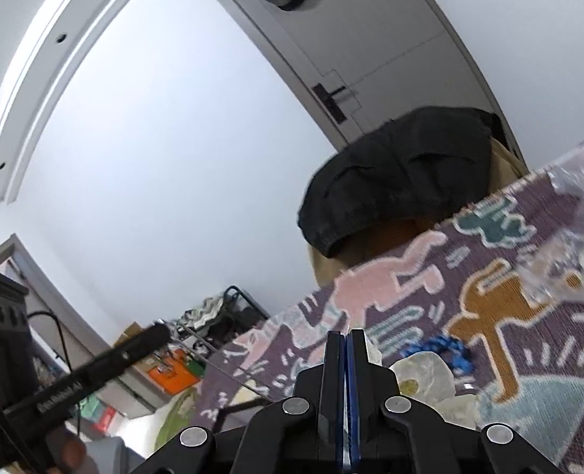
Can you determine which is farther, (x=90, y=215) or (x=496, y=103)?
(x=90, y=215)

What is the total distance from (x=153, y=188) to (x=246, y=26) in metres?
1.10

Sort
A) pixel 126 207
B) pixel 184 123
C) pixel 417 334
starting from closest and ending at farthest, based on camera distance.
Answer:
pixel 417 334, pixel 184 123, pixel 126 207

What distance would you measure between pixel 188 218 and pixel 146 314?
983mm

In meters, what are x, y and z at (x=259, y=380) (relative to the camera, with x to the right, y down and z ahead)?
(-0.062, 0.245, 0.526)

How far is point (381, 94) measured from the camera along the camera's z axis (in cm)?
151.2

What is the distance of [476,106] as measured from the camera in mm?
1439

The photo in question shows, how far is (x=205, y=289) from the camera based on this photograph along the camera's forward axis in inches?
86.43

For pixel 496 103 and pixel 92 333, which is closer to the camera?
pixel 496 103

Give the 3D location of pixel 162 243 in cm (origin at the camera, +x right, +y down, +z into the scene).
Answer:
(-87.6, 3.3, 208.6)

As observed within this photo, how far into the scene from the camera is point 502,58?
102.9 cm

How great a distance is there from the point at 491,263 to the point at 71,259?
9.437 feet

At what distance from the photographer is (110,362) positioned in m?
0.18

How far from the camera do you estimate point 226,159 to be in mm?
1792

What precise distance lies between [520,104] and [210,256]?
76.73 inches

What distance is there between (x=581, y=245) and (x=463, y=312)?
0.16 m

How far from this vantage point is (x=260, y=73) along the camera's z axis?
156.7 centimetres

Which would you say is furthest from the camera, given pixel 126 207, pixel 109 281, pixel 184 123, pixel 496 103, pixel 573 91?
pixel 109 281

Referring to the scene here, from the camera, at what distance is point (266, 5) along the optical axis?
1.39 m

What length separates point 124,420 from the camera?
9.787 feet

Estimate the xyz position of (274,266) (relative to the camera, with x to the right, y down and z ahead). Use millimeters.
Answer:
(-110, 184, 2038)

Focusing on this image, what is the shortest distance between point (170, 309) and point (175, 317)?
78mm
